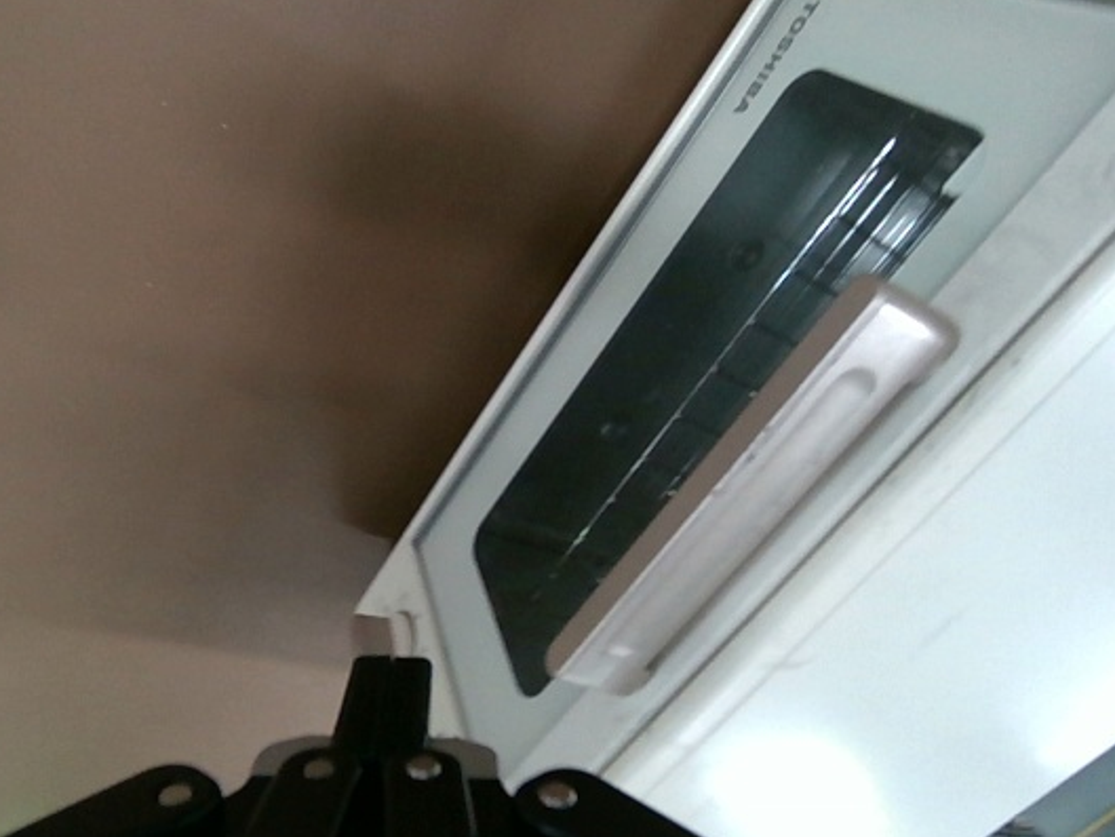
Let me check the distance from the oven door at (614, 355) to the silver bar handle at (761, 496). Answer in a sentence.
The distance is about 132 millimeters.
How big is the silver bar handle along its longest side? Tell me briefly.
close to 133 millimeters
